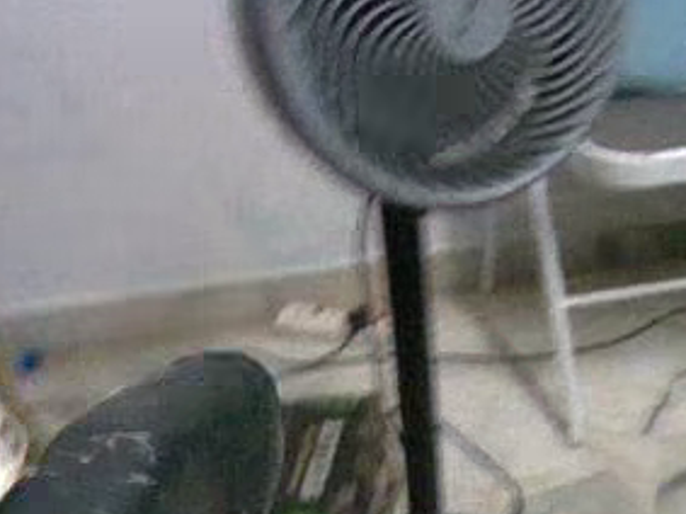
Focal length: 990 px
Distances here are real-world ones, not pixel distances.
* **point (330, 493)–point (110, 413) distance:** 94 centimeters.
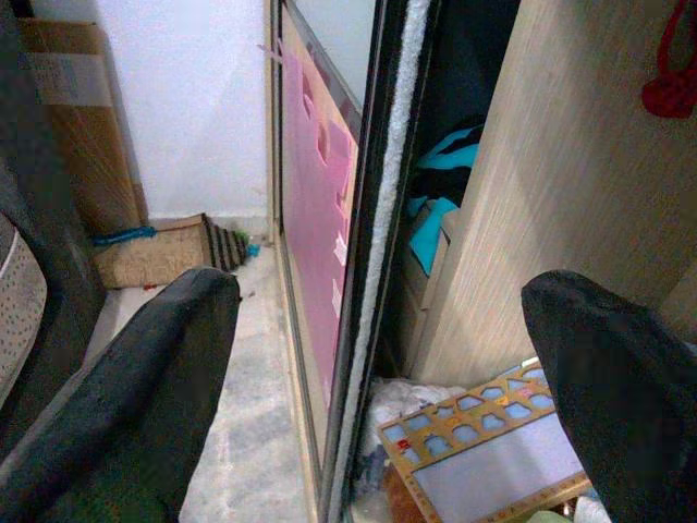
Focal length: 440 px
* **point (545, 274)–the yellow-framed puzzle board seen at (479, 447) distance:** 49 centimeters.
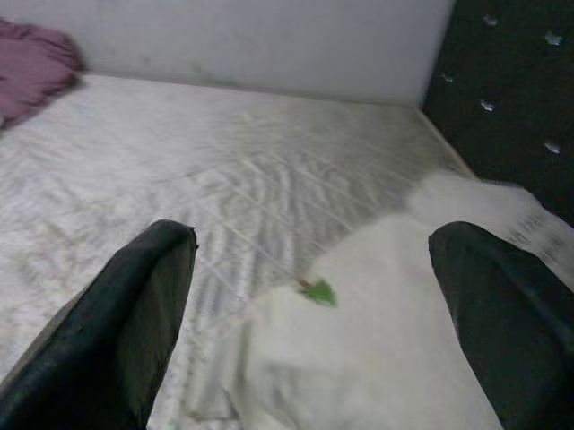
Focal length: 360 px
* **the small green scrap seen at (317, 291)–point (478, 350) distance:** 34 centimeters.
